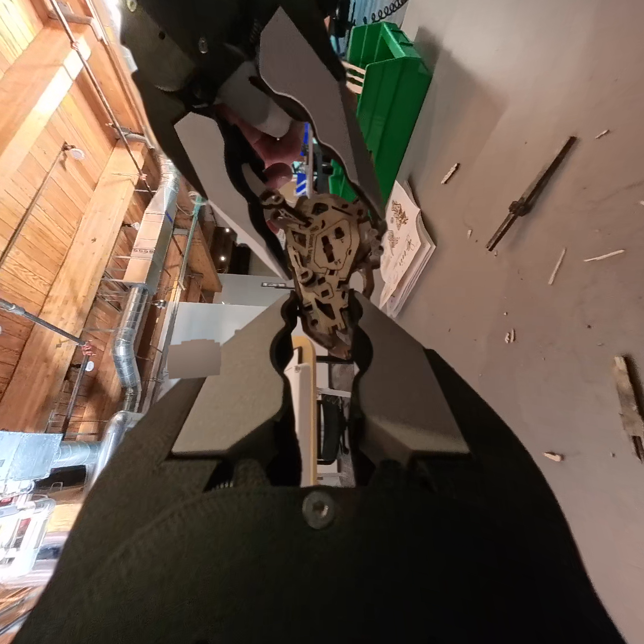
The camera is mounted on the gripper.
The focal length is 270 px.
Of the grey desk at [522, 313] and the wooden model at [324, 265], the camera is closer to the wooden model.
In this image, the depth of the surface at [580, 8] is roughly 18.9 centimetres.
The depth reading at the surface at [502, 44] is 25.9 centimetres.
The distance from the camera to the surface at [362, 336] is 10.0 centimetres.
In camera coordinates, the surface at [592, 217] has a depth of 17.6 centimetres.
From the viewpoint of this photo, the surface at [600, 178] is 17.2 centimetres away.
